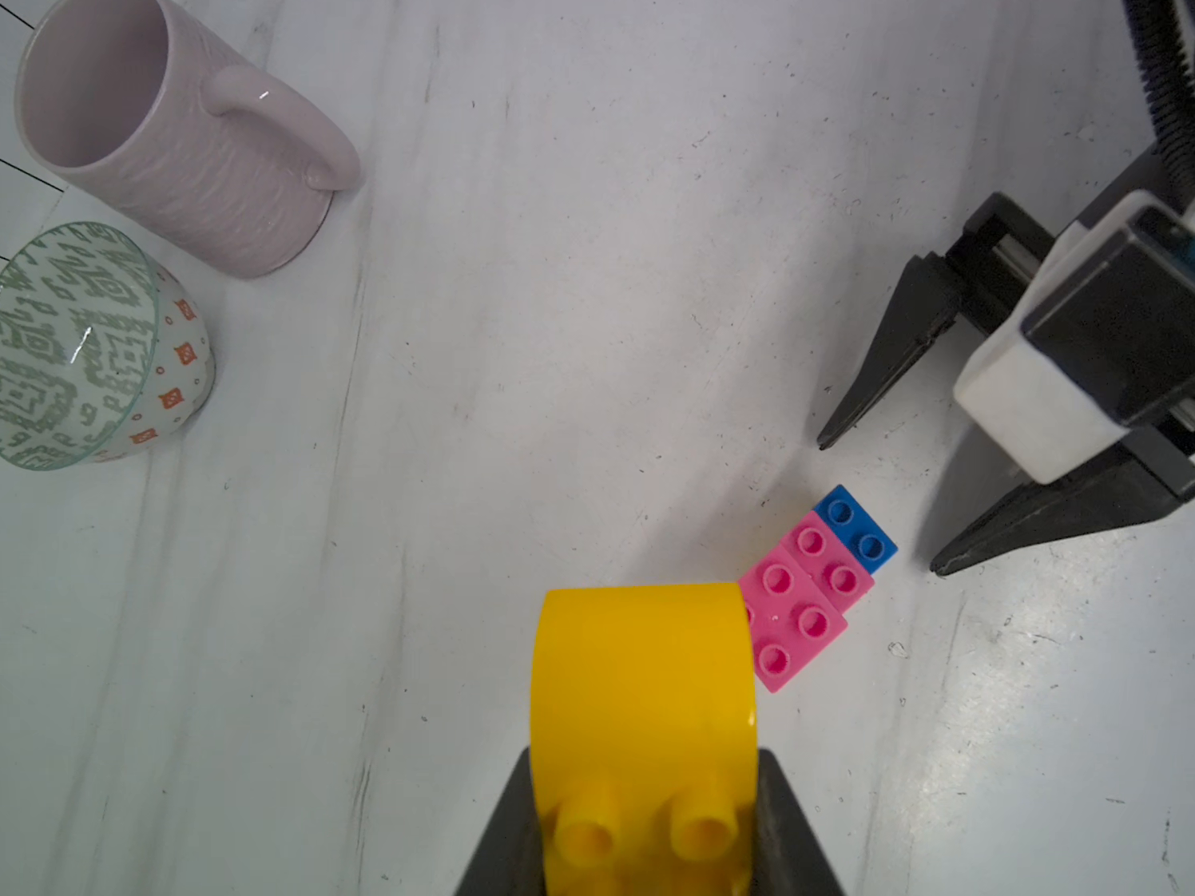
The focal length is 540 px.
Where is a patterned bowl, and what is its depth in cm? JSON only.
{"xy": [87, 356], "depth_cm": 28.9}
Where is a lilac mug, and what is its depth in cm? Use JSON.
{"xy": [151, 116], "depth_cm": 22.4}
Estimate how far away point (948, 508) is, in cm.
23.0
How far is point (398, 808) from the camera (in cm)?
25.5
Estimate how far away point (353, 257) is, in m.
0.293
